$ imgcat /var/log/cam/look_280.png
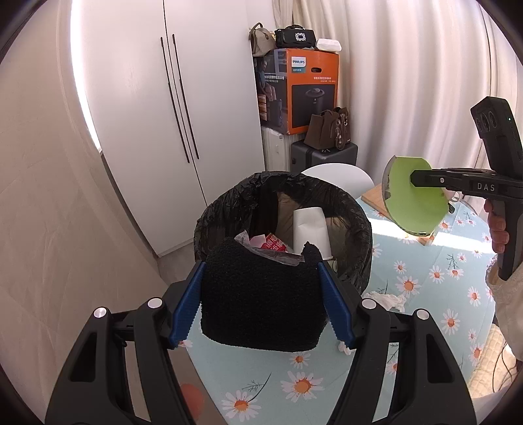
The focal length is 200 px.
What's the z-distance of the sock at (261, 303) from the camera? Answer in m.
0.098
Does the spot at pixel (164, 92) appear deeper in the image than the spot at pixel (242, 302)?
yep
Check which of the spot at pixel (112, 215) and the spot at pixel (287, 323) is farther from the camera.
spot at pixel (112, 215)
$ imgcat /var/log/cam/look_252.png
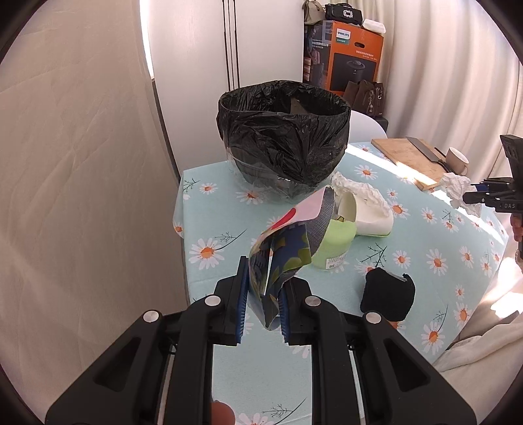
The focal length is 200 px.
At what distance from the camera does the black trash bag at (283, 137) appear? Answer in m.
0.263
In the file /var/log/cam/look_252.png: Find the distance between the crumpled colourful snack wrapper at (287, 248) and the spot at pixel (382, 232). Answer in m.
0.287
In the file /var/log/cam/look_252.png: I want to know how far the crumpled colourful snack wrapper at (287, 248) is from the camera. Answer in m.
0.089
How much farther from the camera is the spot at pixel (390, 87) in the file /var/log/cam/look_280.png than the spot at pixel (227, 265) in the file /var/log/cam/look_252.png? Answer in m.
0.464
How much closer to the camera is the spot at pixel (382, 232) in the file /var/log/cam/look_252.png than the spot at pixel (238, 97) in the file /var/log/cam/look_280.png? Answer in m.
0.787
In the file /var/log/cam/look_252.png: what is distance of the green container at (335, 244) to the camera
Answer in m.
0.243
